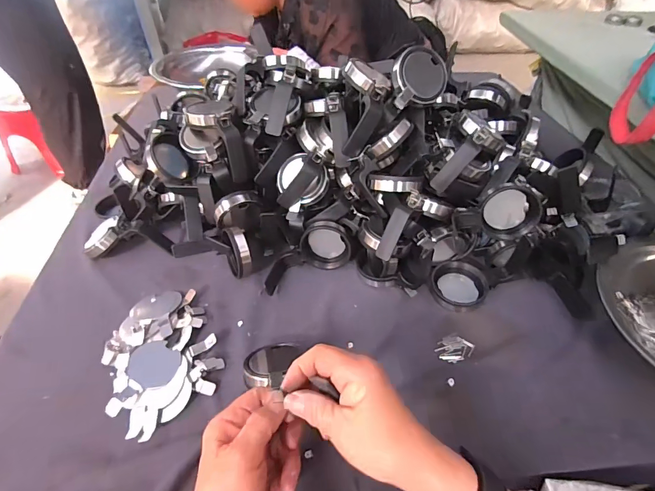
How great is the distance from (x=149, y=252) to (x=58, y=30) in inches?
38.99

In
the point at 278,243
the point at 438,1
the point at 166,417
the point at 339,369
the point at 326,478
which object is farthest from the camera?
the point at 438,1

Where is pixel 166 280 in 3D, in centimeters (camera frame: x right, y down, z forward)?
(-22.9, 5.0, 52.1)

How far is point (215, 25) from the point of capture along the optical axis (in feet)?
6.75

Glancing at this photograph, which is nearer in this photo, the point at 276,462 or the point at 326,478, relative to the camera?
the point at 276,462

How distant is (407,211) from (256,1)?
0.88 m

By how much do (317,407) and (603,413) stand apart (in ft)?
1.09

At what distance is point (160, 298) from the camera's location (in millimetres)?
491

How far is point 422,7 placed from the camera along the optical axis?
2.12 meters

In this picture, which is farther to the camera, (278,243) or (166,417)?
(278,243)

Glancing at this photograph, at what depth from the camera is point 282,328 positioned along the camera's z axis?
18.22 inches

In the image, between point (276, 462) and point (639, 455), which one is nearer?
point (276, 462)

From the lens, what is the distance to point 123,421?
1.259 ft

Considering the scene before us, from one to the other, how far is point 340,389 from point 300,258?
11.37 inches

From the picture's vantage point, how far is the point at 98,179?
69.4 centimetres

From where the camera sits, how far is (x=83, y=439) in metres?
0.37

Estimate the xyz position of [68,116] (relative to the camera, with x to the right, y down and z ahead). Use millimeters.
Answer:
(-783, -389, 1111)

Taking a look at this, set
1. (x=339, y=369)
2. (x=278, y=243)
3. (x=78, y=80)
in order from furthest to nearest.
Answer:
1. (x=78, y=80)
2. (x=278, y=243)
3. (x=339, y=369)

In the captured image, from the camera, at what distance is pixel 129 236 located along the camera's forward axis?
0.53m

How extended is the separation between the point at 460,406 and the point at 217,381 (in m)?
0.27

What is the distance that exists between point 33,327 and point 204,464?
35.8cm

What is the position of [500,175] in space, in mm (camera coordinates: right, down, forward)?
(225, -92, 477)

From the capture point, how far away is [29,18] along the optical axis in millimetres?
1021
